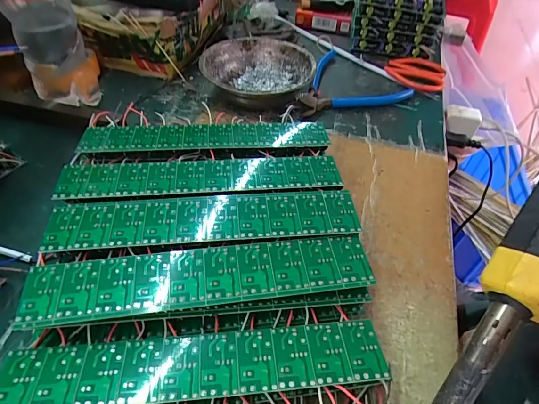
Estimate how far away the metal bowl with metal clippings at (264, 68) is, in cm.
42.3
